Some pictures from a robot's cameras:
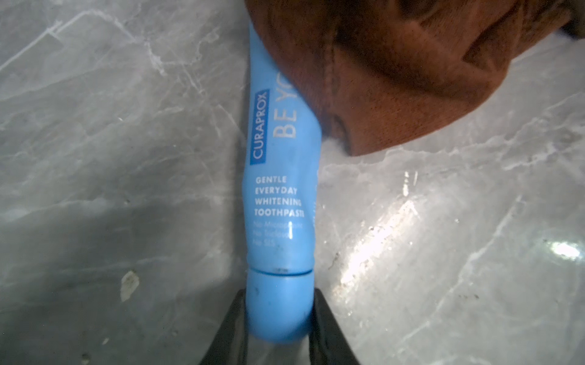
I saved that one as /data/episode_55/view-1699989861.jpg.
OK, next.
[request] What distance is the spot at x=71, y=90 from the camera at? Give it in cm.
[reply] 11 cm from the camera.
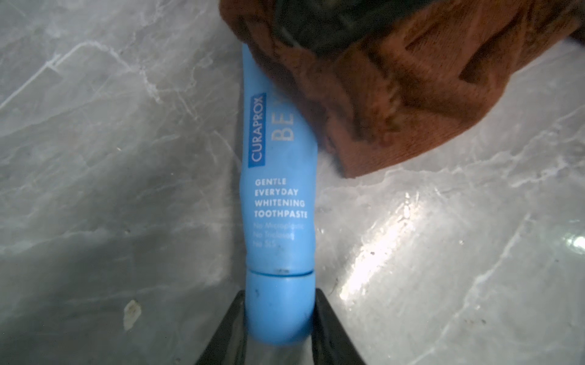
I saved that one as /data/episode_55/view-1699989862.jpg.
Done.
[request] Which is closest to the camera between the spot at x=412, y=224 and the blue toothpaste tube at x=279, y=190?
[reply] The blue toothpaste tube at x=279, y=190 is closest.
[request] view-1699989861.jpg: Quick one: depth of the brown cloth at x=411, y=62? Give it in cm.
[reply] 9 cm from the camera.
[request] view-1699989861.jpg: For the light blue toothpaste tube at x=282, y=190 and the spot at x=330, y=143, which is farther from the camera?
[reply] The farther one is the spot at x=330, y=143.
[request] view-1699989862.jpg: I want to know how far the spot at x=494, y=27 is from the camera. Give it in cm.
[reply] 9 cm or so.
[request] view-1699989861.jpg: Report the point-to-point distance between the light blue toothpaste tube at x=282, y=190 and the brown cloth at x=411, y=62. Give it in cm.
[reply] Estimated: 7 cm.
